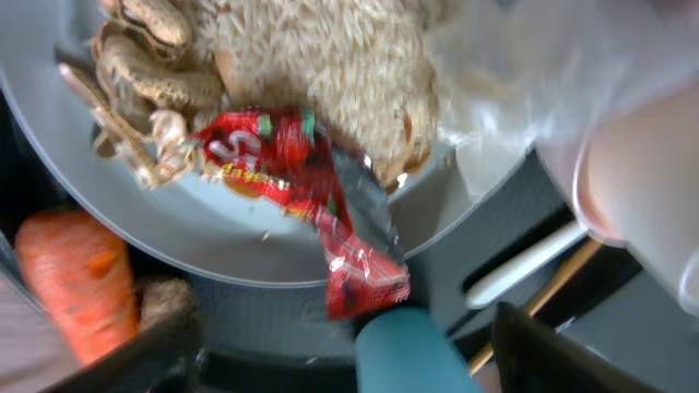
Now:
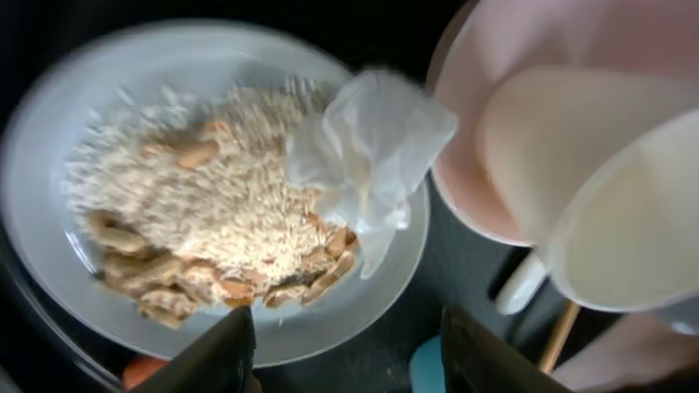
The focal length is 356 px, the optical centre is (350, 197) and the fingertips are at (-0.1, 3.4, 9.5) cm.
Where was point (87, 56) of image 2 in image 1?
out of view
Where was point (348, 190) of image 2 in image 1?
[515, 90]
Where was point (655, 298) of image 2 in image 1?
out of view
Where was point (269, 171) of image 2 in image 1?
[398, 35]
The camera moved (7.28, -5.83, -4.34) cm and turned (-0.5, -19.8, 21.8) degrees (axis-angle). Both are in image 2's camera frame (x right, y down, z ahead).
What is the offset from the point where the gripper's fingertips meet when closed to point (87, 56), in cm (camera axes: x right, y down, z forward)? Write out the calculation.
In image 1: out of view, so can't triangulate
Estimated depth ≈ 12.3 cm
Right of the camera = (x − centre x) × depth ÷ focal length = (87 − 350) × 12.3 ÷ 356 = -9.1 cm
Down from the camera = (y − centre y) × depth ÷ focal length = (56 − 197) × 12.3 ÷ 356 = -4.9 cm
From the fingertips = (right, down, depth) − fingertips = (-9.1, -4.9, 12.3) − (-0.1, 3.4, 9.5) = (-9.0, -8.3, 2.8) cm
Between the fingers? no
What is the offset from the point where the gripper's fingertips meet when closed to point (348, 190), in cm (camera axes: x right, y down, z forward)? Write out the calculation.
In image 1: (515, 90)
Lens distortion: small
With the camera's turn undone = (515, 90) rotated by (0.5, 19.8, -21.8) degrees = (626, -33)
Shift in x = 626 − 348 = 278 px
Pixels from centre = 626 − 350 = 276 px
Depth = (focal length × move right − pixels from centre × move ahead) ÷ shift = (356 × 7.28 − 276 × (-4.34)) ÷ 278 = (2591.68 − (-1197.84)) ÷ 278 = 3789.52 ÷ 278 = 13.6 cm
Right of the camera = (x − centre x) × depth ÷ focal length = (348 − 350) × 13.6 ÷ 356 = -0.1 cm
Down from the camera = (y − centre y) × depth ÷ focal length = (190 − 197) × 13.6 ÷ 356 = -0.3 cm
From the fingertips = (right, down, depth) − fingertips = (-0.1, -0.3, 13.6) − (-0.1, 3.4, 9.5) = (0.0, -3.7, 4.1) cm
Between the fingers? no
